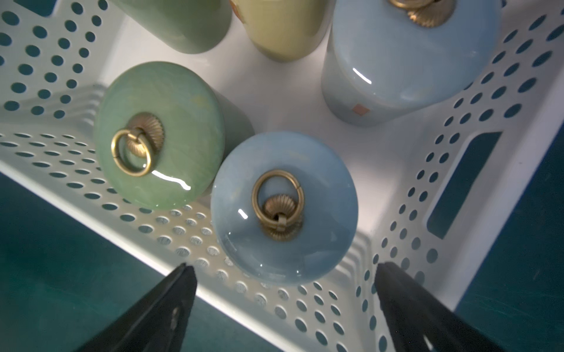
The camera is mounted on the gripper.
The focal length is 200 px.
Vertical offset of the white perforated basket at pixel (326, 314) w.r.t. gripper axis, gripper frame. I need it in centimetres. Answer: Looks like 5.8 cm down.
in gripper frame, up/down to the pale blue tea canister at pixel (285, 203)? I need it in centimetres. Answer: Nudge it 3.5 cm up.
